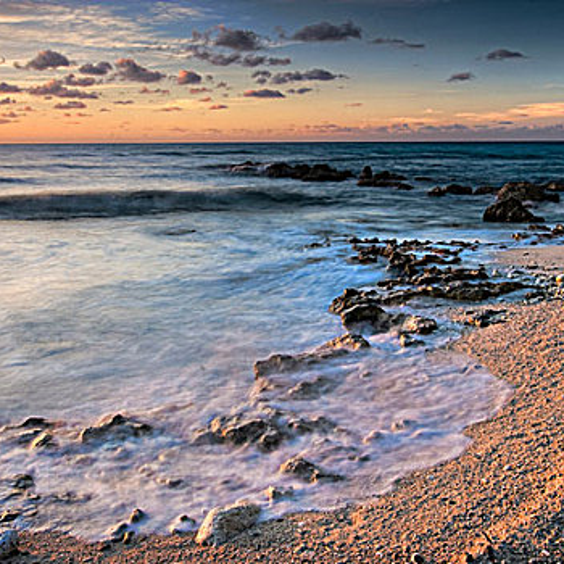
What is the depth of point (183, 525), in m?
3.03
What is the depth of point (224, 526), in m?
2.96
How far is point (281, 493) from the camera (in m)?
3.25
